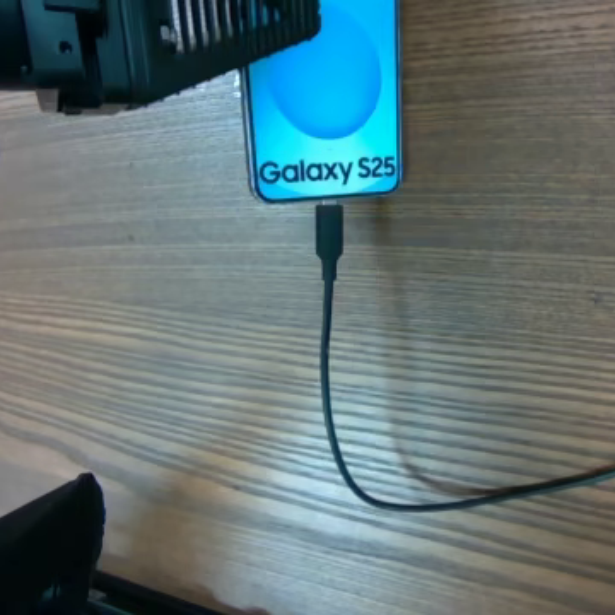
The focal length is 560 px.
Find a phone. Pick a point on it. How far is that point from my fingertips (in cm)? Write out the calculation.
Where the fingertips would meet: at (369, 509), depth ≈ 9.5 cm
Phone: at (320, 87), depth ≈ 24.0 cm
Ahead = object depth - fingertip depth = 24.0 - 9.5 = 14.5 cm
Right of the fingertips ≈ -2.2 cm
Down from the fingertips ≈ -12.9 cm
Total distance = √(ahead² + right² + down²) = √(14.5² + (-2.2)² + (-12.9)²) = 19.5 cm
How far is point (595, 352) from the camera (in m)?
0.244
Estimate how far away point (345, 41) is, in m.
0.236
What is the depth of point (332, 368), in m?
0.302
